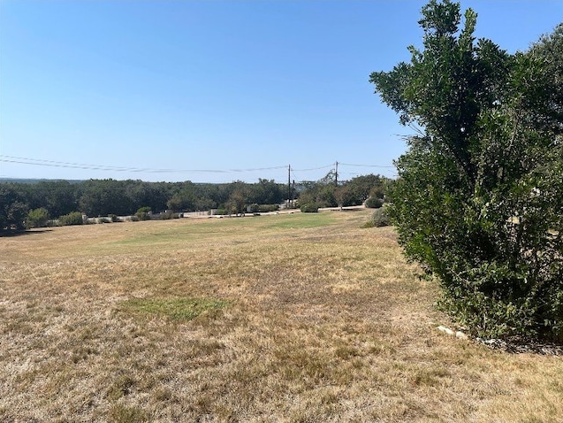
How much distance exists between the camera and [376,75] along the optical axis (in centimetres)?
716

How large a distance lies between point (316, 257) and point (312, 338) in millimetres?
7597

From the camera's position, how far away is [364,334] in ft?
20.3

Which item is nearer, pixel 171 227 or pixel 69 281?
pixel 69 281

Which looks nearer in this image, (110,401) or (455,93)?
(110,401)

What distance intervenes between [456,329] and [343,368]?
2.69 m

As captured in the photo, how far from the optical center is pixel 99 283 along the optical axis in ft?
34.5

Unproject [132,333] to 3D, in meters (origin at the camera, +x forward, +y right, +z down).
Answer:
(6.26, -2.65, 2.16)

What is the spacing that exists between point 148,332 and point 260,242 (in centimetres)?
1462

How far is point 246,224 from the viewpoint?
42.4 metres

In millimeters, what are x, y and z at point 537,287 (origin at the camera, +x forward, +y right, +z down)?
(5309, 3855, 1138)

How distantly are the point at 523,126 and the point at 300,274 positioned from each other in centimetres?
724

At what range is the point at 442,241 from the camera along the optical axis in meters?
5.64

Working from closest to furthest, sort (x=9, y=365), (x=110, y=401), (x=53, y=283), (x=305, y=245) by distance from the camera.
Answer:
1. (x=110, y=401)
2. (x=9, y=365)
3. (x=53, y=283)
4. (x=305, y=245)

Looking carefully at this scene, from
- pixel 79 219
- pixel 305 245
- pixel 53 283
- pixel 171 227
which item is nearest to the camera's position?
pixel 53 283

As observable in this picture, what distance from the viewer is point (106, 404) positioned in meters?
4.00

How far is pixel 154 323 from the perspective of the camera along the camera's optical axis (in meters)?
6.79

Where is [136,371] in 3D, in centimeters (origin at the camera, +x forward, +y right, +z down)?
(479, -197, 217)

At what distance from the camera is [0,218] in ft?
136

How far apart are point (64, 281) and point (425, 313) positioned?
10.2 m

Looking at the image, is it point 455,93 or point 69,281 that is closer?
point 455,93

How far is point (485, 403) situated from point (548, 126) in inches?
209

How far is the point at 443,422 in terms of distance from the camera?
3.48 m
